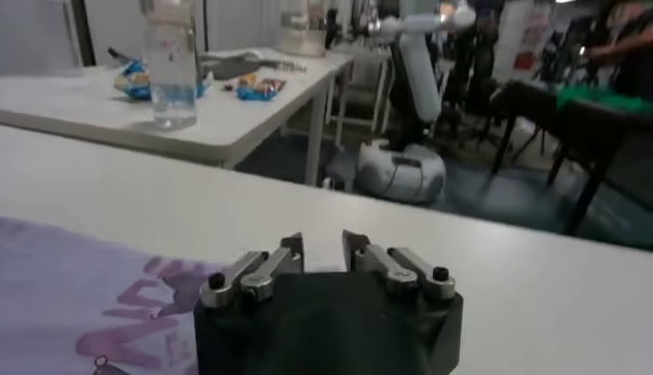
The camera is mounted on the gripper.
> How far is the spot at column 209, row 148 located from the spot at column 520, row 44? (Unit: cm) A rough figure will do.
500 centimetres
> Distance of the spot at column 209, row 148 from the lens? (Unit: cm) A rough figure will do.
51 centimetres
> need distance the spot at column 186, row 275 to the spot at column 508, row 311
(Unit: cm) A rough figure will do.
25 centimetres
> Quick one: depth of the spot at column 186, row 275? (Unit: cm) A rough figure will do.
25 centimetres
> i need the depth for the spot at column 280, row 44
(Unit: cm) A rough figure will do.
202 centimetres
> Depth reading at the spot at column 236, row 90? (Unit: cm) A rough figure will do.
84 centimetres
